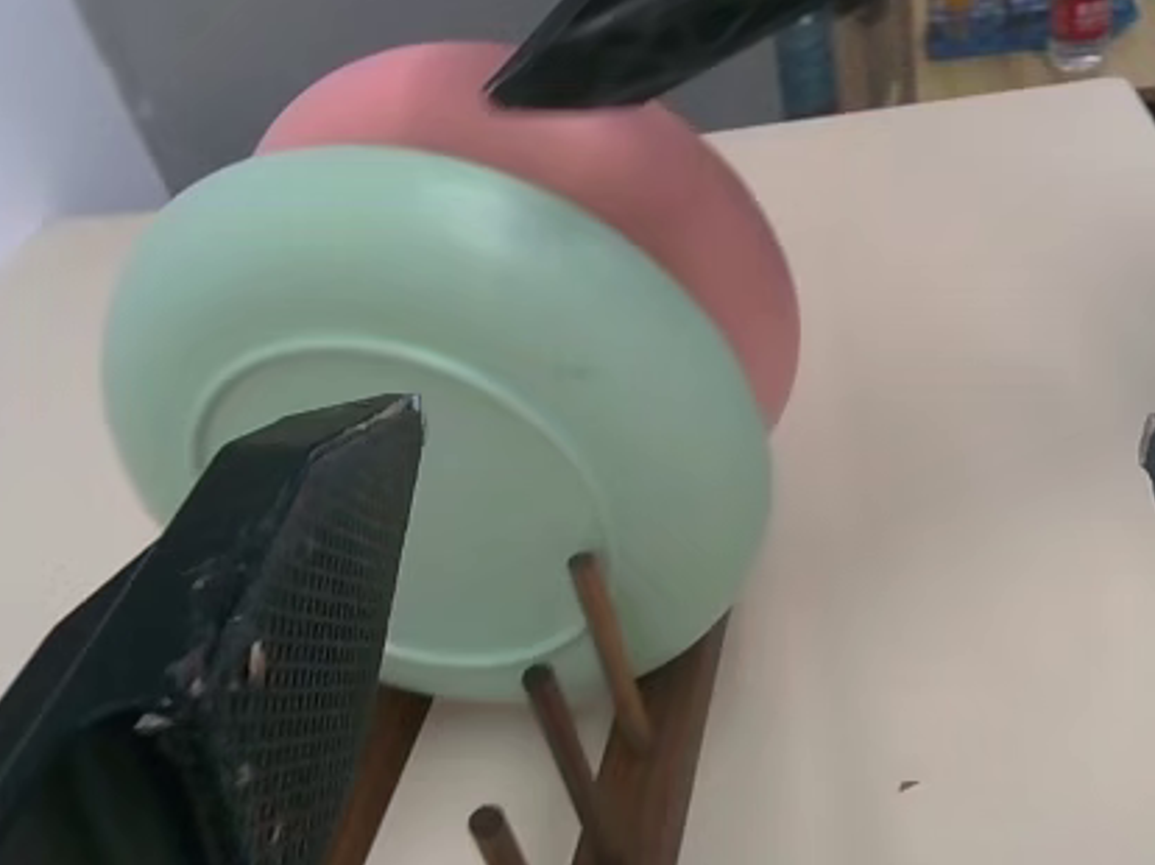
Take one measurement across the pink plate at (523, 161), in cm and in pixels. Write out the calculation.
Real size ≈ 14.0 cm
Opposite edges: (343, 67), (800, 307)
Apparent size = sqrt((800 - 343)^2 + (307 - 67)^2) = 516 px
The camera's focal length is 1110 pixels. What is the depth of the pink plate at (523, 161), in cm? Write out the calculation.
Depth = focal length * real size / apparent size = 1110 * 14.0 / 516 = 30.1 cm
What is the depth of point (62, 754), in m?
0.06
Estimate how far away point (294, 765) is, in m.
0.07
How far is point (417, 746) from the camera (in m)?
0.35
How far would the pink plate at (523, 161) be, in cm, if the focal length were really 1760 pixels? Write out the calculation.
Depth = focal length * real size / apparent size = 1760 * 14.0 / 516 = 47.8 cm
